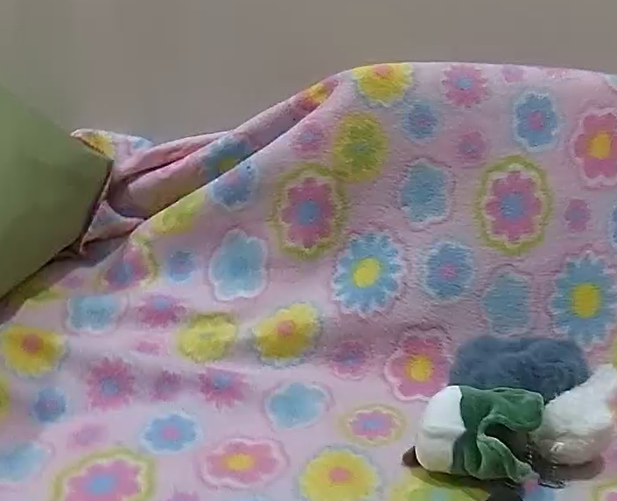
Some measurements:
- Report the depth value at the spot at 22,204.
(A) 51.1 cm
(B) 29.2 cm
(C) 155.8 cm
(D) 89.2 cm
- A
- The spot at 214,393 and the spot at 571,272: distance?
(A) 15.1 cm
(B) 31.0 cm
- B
- Tell me the distance from the viewpoint to the spot at 357,6.
(A) 58.7 cm
(B) 185.3 cm
(C) 33.0 cm
(D) 104.3 cm
- A
- distance from camera to the spot at 603,218?
(A) 51.8 cm
(B) 35.9 cm
- A
